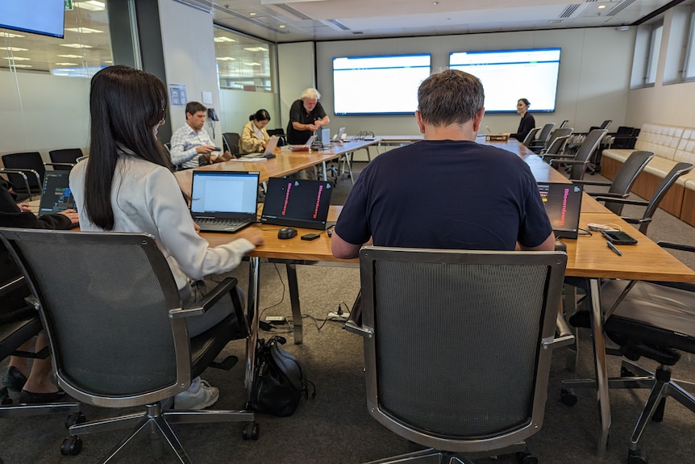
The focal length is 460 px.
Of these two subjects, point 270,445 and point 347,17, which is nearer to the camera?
point 270,445

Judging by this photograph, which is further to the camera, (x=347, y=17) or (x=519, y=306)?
(x=347, y=17)

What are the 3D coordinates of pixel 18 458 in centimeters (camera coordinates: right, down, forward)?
(-119, 82, 165)

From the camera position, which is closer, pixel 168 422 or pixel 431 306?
pixel 431 306

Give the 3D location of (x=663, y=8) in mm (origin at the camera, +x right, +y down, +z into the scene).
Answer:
(5071, -3588, 7312)

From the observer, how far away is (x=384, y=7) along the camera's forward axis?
6.46m

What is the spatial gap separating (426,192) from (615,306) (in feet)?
3.02

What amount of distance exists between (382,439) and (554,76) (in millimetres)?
9352

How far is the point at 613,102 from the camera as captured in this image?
9188mm

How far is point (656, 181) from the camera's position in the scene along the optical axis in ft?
18.5

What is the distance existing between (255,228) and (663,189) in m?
1.97

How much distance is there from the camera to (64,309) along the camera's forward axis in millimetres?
1283

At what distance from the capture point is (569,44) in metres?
9.03

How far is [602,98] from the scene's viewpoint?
9.20 m

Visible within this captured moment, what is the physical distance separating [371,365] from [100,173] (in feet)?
3.13

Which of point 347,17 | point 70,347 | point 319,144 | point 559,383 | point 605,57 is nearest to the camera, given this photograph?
point 70,347

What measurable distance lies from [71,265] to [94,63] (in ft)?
18.0

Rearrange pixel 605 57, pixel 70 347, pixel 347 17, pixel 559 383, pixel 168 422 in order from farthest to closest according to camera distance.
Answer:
pixel 605 57, pixel 347 17, pixel 559 383, pixel 168 422, pixel 70 347

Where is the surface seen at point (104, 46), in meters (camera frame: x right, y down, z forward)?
(-3.12, -2.38, 5.84)

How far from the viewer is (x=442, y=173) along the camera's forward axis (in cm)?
118

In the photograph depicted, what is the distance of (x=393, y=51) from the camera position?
32.3 feet

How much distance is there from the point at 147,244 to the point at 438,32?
31.5 feet

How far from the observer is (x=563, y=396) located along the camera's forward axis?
1901mm
